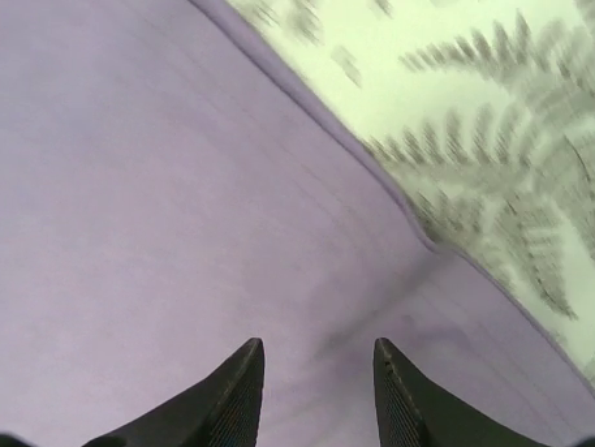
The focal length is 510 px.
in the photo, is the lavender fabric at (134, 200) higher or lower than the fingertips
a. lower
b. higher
b
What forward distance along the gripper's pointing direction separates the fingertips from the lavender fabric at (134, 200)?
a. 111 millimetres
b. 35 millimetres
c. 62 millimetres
c
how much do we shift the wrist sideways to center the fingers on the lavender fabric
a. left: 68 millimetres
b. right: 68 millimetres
a
